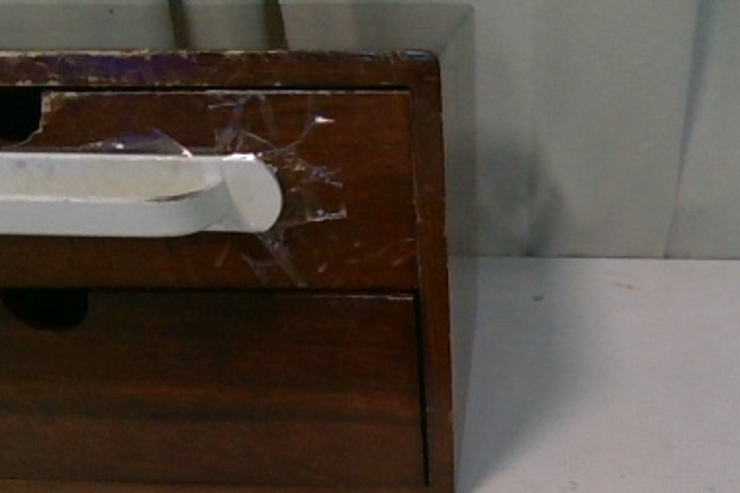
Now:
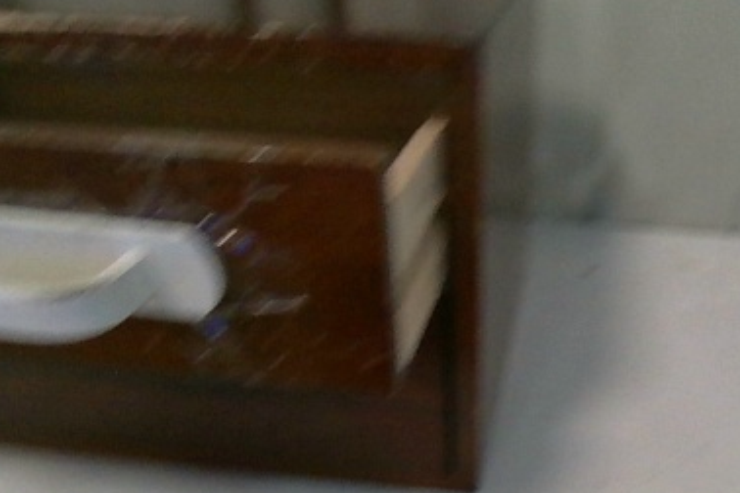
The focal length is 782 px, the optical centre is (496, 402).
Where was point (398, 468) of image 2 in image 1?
[374, 479]
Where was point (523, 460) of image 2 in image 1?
[494, 469]
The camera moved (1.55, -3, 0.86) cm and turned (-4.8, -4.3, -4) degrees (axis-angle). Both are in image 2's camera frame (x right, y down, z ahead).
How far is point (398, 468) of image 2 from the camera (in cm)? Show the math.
In image 1: (374, 479)
Lens distortion: small
Corrected for the turn = (374, 479) rotated by (4.8, 4.3, 4) degrees = (431, 406)
Shift in y = 406 - 468 = -62 px
Pixels from centre = 406 - 402 = 4 px
Depth = (focal length * move down - pixels from centre * move ahead) / shift = (782 * (-3) - 4 * 0.86) / (-62) = (-2346 - 3.44) / (-62) = -2349.44 / (-62) = 37.9 cm
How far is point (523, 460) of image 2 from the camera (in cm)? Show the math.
In image 1: (494, 469)
Lens distortion: small
Corrected for the turn = (494, 469) rotated by (4.8, 4.3, 4) degrees = (550, 405)
Shift in y = 405 - 460 = -55 px
Pixels from centre = 405 - 402 = 3 px
Depth = (focal length * move down - pixels from centre * move ahead) / shift = (782 * (-3) - 3 * 0.86) / (-55) = (-2346 - 2.58) / (-55) = -2348.58 / (-55) = 42.7 cm
